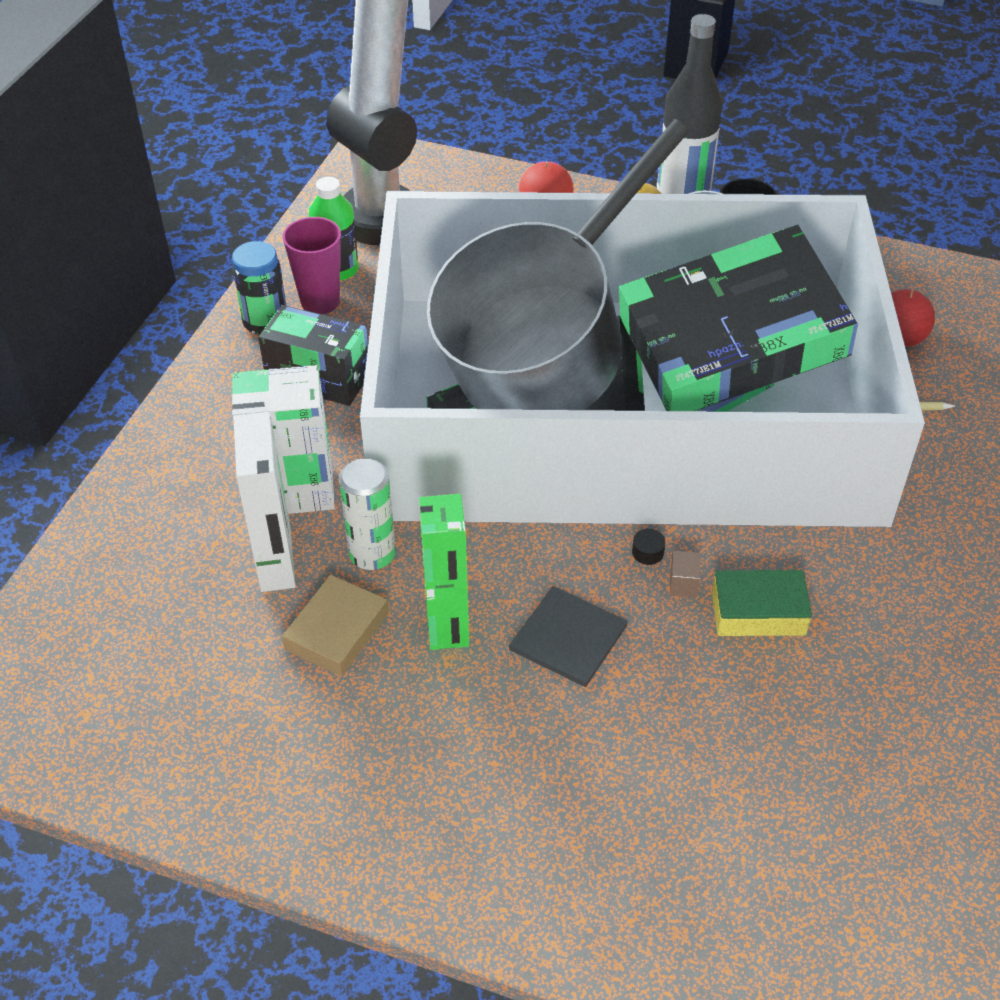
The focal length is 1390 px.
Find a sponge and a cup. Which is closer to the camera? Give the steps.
Sponge: pixel (761, 603), depth ≈ 148.1 cm
Cup: pixel (315, 262), depth ≈ 177.3 cm
Compare the depths: 148.1 < 177.3
Closer to the camera: sponge
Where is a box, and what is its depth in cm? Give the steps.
Location: (335, 625)
Opposite edges: (309, 660), (361, 588)
Apparent size = √((361 − 309)² + (660 − 588)²) = 89 px
Real size ≈ 9.9 cm
Depth = focal length × real size / apparent size = 1390 × 9.9 / 89 = 154.6 cm
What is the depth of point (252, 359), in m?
1.791
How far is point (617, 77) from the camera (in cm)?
386.0
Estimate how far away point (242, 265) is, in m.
1.739
